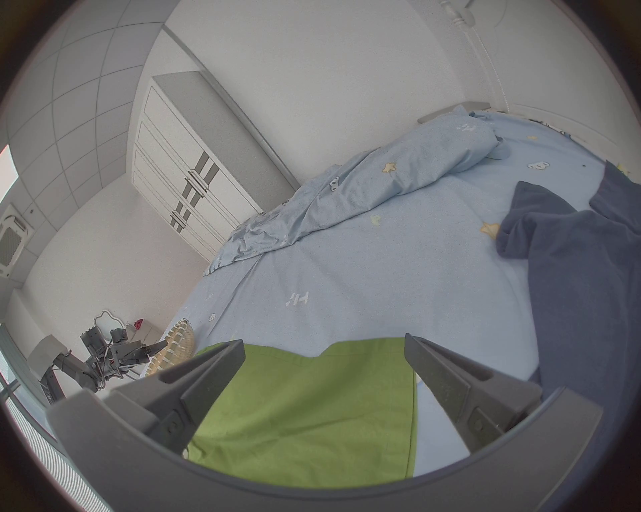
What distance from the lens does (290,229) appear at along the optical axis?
20.94 inches

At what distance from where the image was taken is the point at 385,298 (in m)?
0.214

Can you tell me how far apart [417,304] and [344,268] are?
14.7cm

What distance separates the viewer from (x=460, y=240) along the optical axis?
0.196m

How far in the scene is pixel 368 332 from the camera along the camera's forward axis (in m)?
0.194

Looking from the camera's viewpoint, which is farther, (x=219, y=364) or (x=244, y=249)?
(x=244, y=249)

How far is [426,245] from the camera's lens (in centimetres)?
22.9

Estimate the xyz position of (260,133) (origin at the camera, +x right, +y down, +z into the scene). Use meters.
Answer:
(-0.523, -1.087, 1.286)

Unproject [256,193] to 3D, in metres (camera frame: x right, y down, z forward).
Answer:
(-0.483, -0.482, 1.240)

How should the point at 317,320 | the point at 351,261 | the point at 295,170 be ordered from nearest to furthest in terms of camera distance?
the point at 317,320 → the point at 351,261 → the point at 295,170

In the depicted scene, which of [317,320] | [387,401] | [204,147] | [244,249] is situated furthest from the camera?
[204,147]

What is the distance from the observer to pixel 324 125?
1.137 meters

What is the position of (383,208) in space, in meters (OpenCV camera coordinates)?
(0.144, -0.108, 0.370)

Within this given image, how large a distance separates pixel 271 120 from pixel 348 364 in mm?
1675

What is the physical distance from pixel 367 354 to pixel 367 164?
0.466 m

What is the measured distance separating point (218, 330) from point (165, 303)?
312.7cm

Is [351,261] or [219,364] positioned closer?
[219,364]

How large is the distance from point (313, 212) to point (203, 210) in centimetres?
148.2

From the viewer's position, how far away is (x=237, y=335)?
350 millimetres

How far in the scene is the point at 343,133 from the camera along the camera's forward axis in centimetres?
114.4

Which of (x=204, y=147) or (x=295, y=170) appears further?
(x=295, y=170)

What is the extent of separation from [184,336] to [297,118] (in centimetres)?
153.4

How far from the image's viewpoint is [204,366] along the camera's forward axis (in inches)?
2.25
